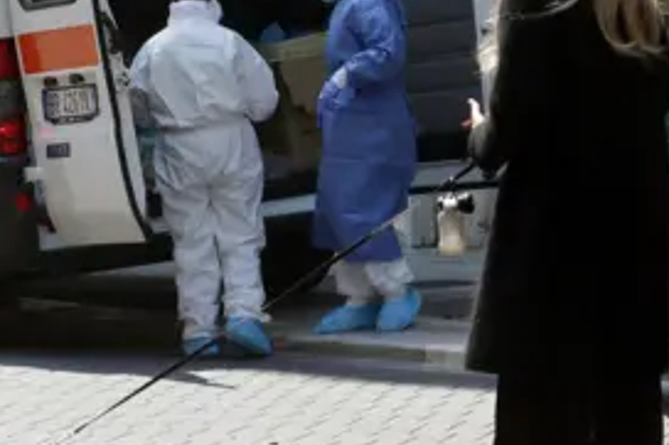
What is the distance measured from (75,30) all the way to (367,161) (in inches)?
54.2

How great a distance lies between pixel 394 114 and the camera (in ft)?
46.7

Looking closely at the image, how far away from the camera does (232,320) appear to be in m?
13.9

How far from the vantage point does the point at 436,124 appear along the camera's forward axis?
15037 mm

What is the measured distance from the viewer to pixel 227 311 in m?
14.0

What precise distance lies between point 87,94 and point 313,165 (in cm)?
179

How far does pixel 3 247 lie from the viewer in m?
14.2

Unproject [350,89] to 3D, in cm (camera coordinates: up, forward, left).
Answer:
(57, 1416, -7)

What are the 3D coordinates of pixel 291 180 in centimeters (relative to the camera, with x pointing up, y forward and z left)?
(19, 1521, 20)

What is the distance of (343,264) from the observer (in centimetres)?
1475

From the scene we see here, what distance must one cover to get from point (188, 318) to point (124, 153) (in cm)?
81

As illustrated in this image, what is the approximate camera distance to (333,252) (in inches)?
602

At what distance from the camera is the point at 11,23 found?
46.6 ft

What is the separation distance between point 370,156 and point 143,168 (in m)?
0.97

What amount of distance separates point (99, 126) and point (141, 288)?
3.35 m

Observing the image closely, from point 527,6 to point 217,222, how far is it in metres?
5.98

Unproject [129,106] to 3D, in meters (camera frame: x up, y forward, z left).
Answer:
(0.48, 13.81, 0.85)

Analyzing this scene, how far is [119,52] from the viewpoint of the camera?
13874mm
